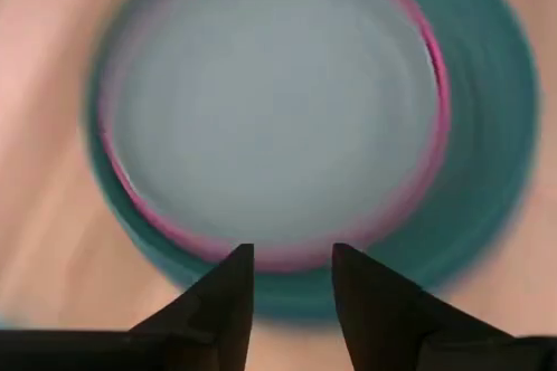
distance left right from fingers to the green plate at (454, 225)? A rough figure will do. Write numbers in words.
Right one hundred six millimetres
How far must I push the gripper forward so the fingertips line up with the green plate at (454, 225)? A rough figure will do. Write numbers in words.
Ninety-eight millimetres
